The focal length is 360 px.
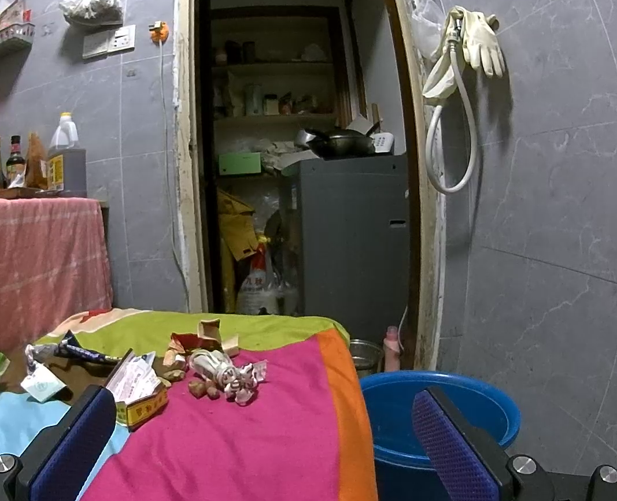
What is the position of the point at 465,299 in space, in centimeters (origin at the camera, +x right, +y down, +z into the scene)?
(50.1, 14.1, 104.1)

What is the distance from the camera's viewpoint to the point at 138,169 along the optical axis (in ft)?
2.84

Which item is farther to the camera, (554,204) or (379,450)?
(554,204)

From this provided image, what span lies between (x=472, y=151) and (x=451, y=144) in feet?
0.32

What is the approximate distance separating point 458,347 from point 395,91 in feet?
3.80

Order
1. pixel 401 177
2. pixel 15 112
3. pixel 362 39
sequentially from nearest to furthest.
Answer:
pixel 15 112 < pixel 401 177 < pixel 362 39

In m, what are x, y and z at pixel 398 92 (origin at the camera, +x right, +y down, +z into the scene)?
(0.436, -0.737, 1.512)

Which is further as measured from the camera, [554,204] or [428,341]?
[428,341]

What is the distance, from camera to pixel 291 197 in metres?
1.41

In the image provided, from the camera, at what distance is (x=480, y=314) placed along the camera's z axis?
960 mm

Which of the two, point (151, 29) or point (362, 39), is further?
point (362, 39)

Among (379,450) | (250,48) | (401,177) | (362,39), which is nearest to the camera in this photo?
(379,450)

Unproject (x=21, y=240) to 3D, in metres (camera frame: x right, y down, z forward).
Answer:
(-0.470, -0.029, 0.449)

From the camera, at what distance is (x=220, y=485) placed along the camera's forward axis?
20.2 centimetres

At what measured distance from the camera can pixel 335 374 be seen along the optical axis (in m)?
0.35

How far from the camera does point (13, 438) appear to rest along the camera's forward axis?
201 millimetres

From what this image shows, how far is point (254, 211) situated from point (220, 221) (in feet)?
0.84

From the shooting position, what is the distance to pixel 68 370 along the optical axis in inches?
13.03

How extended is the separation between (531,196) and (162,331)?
0.83 meters

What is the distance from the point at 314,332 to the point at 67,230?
557 mm

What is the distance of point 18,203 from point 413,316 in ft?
3.68

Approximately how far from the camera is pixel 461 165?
38.28 inches

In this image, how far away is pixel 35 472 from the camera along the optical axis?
49 millimetres
